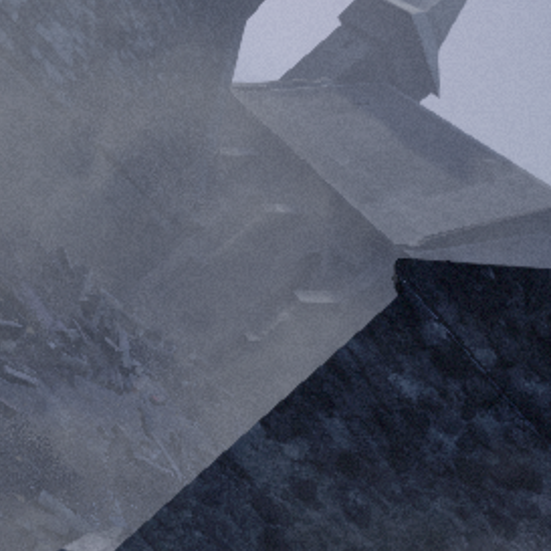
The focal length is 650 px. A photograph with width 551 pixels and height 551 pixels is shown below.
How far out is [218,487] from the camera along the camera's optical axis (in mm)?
3539

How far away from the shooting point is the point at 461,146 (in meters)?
26.2

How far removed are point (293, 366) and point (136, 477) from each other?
10011mm

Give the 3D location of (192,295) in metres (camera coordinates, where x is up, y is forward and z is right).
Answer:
(-0.85, 22.58, -2.72)

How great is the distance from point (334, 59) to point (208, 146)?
14.2 m

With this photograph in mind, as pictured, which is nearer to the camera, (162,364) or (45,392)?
(45,392)

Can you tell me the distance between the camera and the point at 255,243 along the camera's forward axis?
22628 mm

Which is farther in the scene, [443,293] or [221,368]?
[221,368]

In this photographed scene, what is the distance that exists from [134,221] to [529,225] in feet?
41.9

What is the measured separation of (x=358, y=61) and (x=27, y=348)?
77.5 feet

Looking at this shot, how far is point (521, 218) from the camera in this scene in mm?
21302

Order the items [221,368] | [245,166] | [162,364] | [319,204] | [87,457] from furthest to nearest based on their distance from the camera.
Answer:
[245,166]
[319,204]
[221,368]
[162,364]
[87,457]

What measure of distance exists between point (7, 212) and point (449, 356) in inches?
595

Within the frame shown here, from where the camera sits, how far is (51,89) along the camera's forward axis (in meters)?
15.6

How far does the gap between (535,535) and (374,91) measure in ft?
96.1

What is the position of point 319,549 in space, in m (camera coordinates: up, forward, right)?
(-1.55, 3.42, 0.25)

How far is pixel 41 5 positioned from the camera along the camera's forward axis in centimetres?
1586

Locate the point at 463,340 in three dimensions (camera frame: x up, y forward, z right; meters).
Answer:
(-0.36, 3.47, 1.04)

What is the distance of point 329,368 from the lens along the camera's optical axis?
140 inches

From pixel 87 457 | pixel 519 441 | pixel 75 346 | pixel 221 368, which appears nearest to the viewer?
pixel 519 441

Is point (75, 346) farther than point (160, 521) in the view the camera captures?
Yes

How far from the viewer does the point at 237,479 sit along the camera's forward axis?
11.6 ft

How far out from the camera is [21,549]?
260 inches
